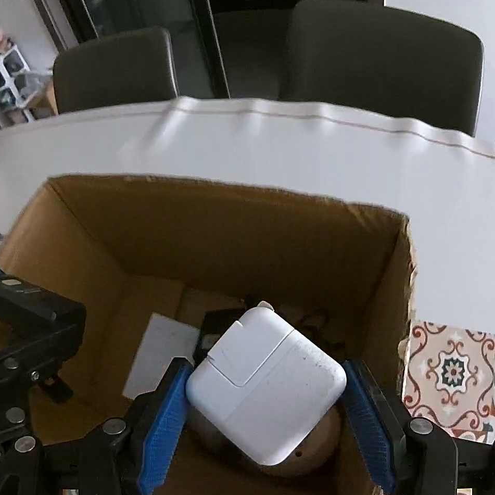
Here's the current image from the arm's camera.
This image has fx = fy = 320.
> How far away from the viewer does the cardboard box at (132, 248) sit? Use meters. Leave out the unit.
0.249
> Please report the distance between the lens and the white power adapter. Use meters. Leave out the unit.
0.102
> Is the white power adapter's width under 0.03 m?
No.
